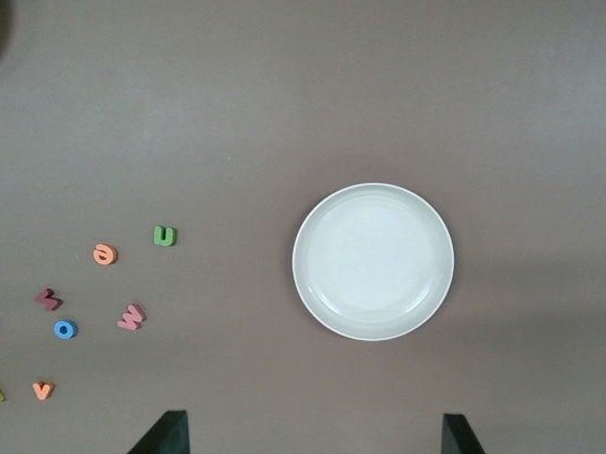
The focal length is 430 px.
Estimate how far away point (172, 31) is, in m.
0.497
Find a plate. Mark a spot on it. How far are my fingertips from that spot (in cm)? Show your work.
Where the fingertips would meet: pixel (319, 423), depth ≈ 16.4 cm
Plate: pixel (373, 250), depth ≈ 54.5 cm
Forward = object depth − fingertip depth = 54.5 − 16.4 = 38.1 cm
Right of the fingertips ≈ 4.3 cm
Down from the fingertips ≈ -8.0 cm
Total distance = √(forward² + right² + down²) = √(38.1² + 4.3² + (-8.0)²) = 39.2 cm
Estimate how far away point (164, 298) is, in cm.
56.6
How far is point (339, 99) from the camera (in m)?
0.512
